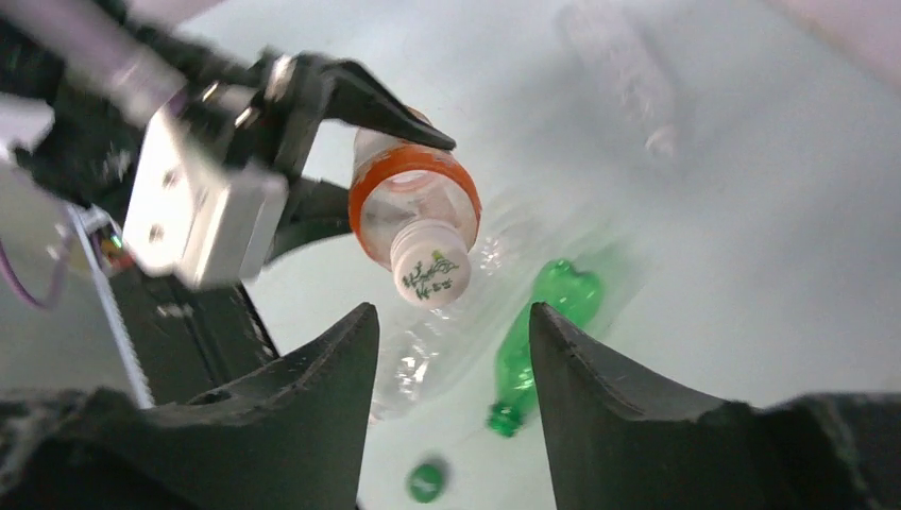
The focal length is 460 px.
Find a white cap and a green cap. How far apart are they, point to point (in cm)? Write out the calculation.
White cap: pixel (429, 260), depth: about 17.0 cm
Green cap: pixel (426, 477), depth: about 38.7 cm
Offset across the image: about 18.7 cm
Depth offset = 38.7 - 17.0 = 21.7 cm
Total distance = sqrt(offset across the image^2 + depth offset^2) = sqrt(18.7^2 + 21.7^2) = 28.6 cm
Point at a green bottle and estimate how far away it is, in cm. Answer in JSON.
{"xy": [567, 287], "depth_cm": 39.1}
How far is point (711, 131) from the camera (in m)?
0.500
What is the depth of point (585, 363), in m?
0.091
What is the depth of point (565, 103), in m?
0.531
